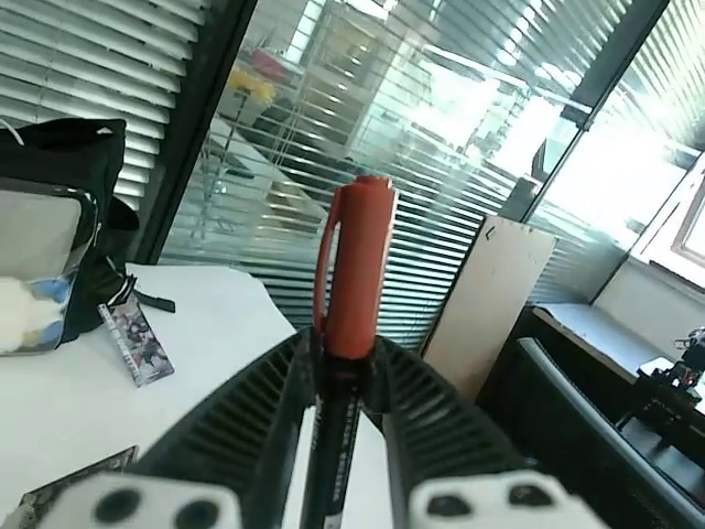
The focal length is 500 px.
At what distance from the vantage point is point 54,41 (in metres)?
0.55

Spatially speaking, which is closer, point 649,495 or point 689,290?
point 649,495

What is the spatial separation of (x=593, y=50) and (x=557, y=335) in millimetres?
842

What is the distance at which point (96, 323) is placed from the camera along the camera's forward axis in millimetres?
551

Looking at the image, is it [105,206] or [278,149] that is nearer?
[105,206]

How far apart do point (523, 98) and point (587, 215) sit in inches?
22.85

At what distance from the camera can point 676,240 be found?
2009 mm

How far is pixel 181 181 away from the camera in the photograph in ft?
2.30

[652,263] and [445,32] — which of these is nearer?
[445,32]

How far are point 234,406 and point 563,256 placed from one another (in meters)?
1.56

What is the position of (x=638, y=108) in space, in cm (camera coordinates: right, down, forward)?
(73.0, -41.5, 132.2)

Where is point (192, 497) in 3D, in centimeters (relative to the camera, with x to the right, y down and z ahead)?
(-2.5, 3.4, 7.3)

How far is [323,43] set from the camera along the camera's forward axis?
28.46 inches

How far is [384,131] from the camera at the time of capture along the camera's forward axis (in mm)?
881

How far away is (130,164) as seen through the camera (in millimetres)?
664

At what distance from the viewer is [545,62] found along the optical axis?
3.360 ft

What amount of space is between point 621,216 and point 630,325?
1.523 ft

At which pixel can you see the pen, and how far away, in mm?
(355, 254), 118 mm
